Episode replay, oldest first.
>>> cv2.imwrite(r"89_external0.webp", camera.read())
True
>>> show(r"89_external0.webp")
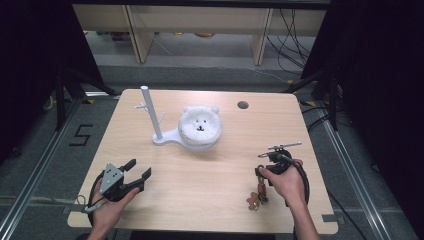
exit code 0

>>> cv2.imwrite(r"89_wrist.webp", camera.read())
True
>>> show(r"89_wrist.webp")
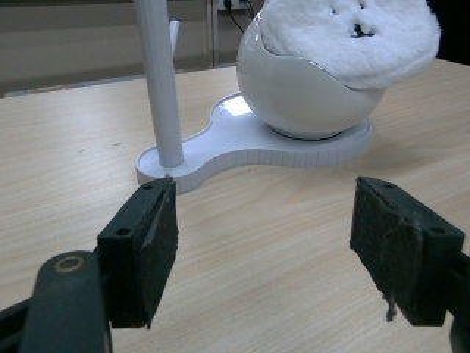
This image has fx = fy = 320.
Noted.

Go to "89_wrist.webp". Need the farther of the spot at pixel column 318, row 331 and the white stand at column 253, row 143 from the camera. Farther: the white stand at column 253, row 143
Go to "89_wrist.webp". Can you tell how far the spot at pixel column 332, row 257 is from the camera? 192 millimetres or so.
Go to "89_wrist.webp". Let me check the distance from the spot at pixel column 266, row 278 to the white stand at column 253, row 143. About 137 millimetres.
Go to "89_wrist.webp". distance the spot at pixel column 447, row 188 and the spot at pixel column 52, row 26 It comes to 1580 millimetres.
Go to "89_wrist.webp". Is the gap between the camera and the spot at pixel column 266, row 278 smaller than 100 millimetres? no
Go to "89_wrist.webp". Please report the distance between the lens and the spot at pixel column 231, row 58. Depth: 1762 millimetres.
